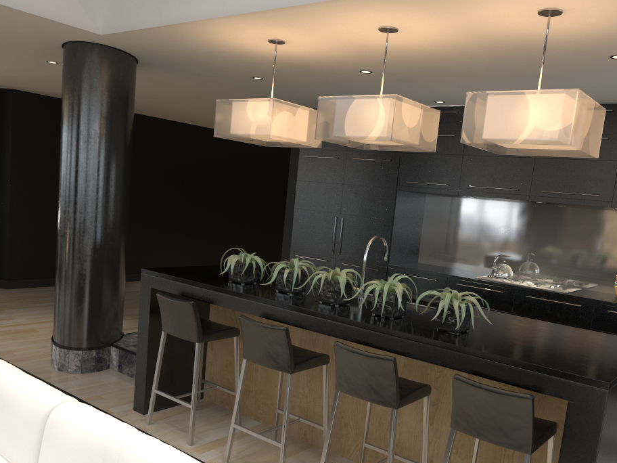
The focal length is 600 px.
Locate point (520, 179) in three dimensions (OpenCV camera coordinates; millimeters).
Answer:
(2013, -486, 5723)

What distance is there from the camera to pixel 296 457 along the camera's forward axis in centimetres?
381

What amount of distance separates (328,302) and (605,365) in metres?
1.53

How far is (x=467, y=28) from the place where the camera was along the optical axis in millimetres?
3553

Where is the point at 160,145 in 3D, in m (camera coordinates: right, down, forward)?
(-2.49, -1.43, 10.16)

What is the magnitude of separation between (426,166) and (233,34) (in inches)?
111

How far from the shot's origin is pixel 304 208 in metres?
7.34

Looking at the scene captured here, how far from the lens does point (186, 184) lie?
10690 millimetres

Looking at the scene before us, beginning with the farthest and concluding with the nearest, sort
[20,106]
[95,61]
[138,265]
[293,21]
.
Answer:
1. [138,265]
2. [20,106]
3. [95,61]
4. [293,21]

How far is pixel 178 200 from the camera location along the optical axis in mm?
10578

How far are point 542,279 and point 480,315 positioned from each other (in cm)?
290

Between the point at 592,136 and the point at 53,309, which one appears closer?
the point at 592,136

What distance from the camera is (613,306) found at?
518cm

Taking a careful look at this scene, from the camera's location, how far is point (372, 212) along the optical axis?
22.1 ft

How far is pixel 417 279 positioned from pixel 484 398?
382 cm

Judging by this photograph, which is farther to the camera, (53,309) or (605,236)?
(53,309)

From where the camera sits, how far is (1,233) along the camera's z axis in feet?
27.4

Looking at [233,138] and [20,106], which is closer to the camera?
[233,138]

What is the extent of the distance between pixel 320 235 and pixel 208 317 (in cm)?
275

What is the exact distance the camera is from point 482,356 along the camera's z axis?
8.89 ft

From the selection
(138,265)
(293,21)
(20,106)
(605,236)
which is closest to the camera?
(293,21)

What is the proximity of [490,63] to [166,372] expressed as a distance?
10.6 ft

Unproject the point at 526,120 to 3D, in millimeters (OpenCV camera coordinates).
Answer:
(1044, -531, 2917)
